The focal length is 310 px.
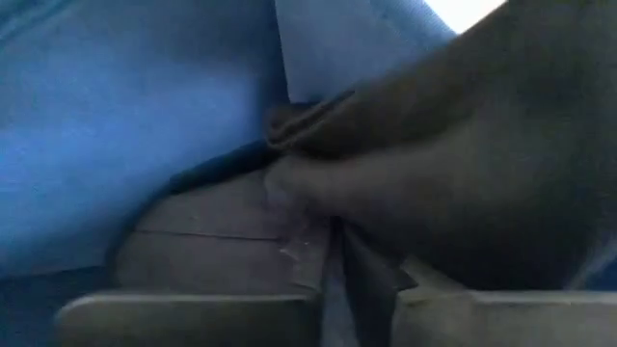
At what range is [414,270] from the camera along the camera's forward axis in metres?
0.064

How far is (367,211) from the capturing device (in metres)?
0.092

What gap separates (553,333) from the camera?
0.117ft

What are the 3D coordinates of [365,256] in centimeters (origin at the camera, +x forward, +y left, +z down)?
(7.6, -1.4, 2.0)

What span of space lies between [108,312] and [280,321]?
0.063ft

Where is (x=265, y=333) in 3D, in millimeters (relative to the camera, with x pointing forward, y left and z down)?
(35, 5, 18)

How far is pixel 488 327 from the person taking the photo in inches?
1.40

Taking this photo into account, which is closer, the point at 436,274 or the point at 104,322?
the point at 104,322

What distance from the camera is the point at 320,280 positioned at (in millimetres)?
61

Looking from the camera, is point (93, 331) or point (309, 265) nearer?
point (93, 331)

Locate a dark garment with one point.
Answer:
(435, 165)

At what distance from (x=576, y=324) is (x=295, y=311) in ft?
0.105

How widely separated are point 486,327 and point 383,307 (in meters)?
0.033

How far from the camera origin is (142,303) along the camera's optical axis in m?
0.034

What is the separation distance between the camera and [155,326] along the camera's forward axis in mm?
35

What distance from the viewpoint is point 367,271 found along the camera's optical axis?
0.075 m
